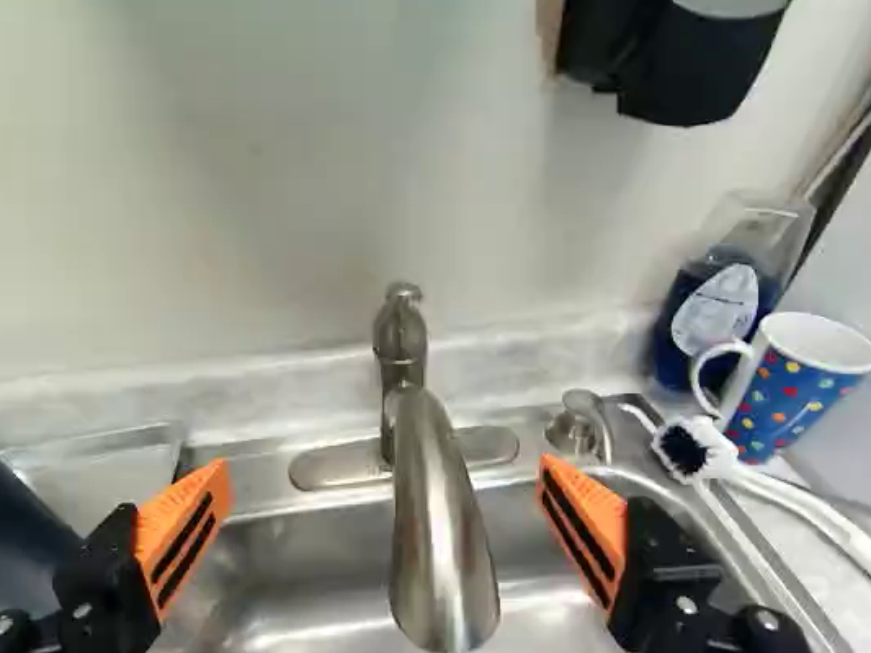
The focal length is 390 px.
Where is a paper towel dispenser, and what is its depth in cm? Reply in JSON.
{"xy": [677, 41], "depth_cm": 22.7}
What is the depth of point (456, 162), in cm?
35.0
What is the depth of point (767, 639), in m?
0.092
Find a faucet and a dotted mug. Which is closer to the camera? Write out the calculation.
Faucet: at (443, 598), depth ≈ 16.9 cm
Dotted mug: at (803, 361), depth ≈ 32.4 cm
Comparison: 16.9 < 32.4
Closer: faucet
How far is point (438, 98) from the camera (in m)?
0.316
